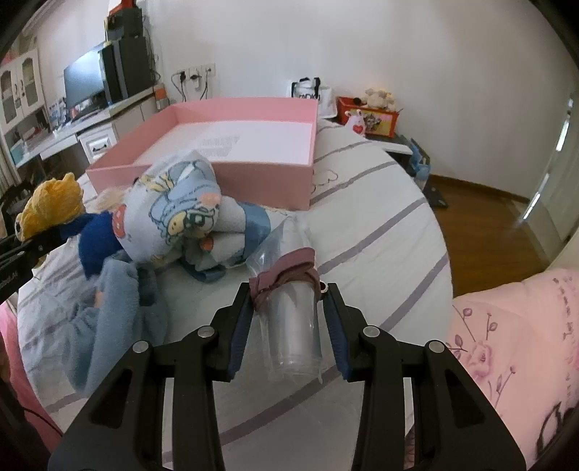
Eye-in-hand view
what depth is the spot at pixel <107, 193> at I'd say 199 mm.
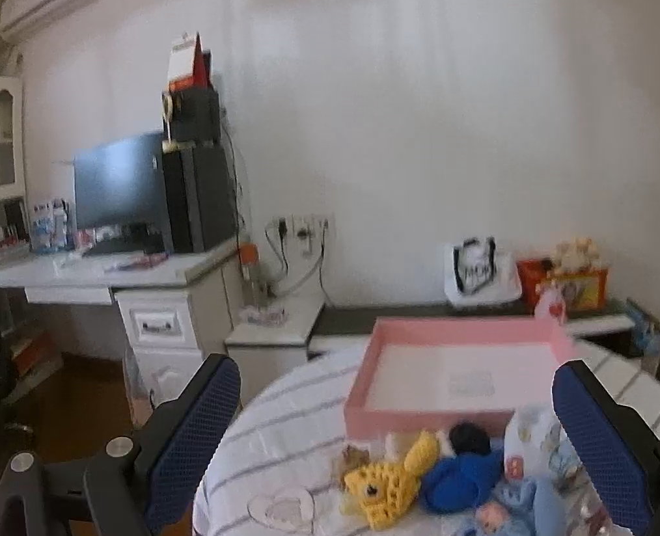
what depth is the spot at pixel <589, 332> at I'd say 1208 mm.
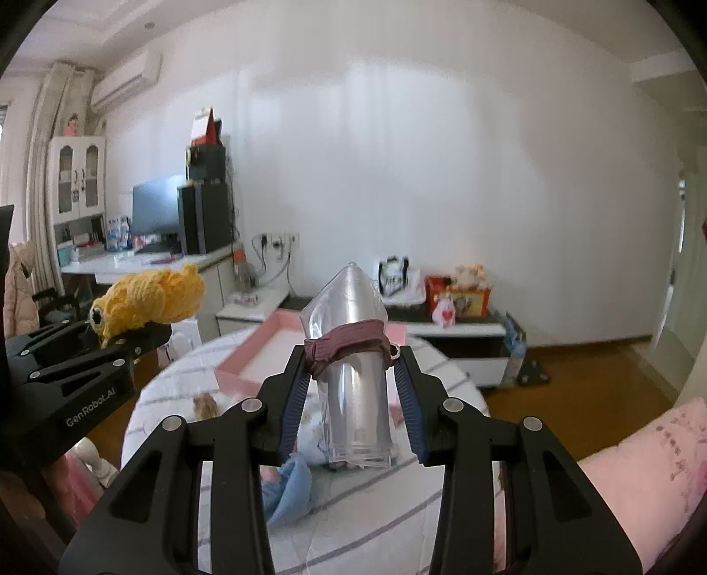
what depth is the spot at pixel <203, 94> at I'd say 1300 mm.
